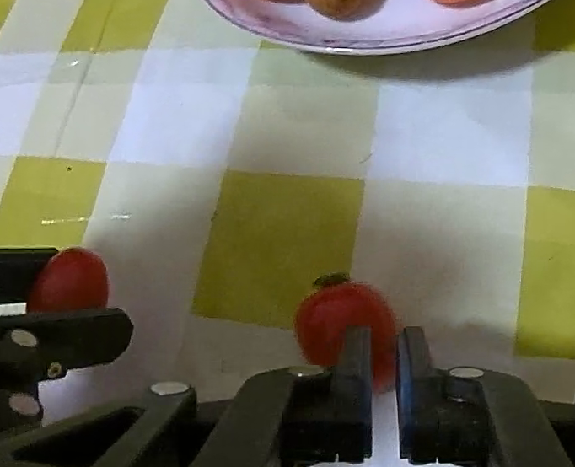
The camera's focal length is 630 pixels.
the point at column 148, row 405 range from camera: 8.9 cm
the point at column 212, row 385 camera distance: 20.5 cm
lens-to-point at column 417, row 271 distance: 19.6 cm
depth to the point at column 549, row 289: 18.0 cm
